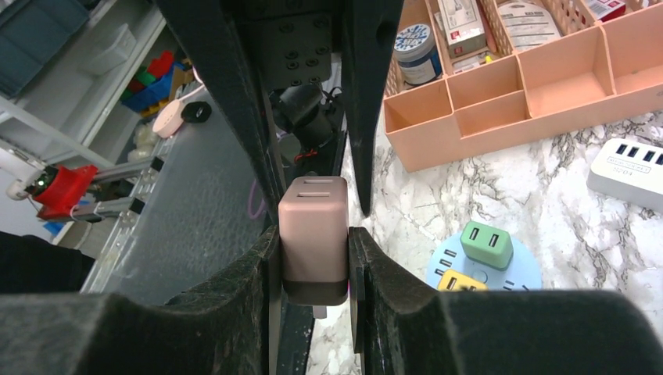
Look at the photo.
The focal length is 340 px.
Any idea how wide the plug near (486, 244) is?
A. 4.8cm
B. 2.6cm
A
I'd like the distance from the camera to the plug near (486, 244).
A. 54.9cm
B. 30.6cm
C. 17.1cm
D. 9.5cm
B
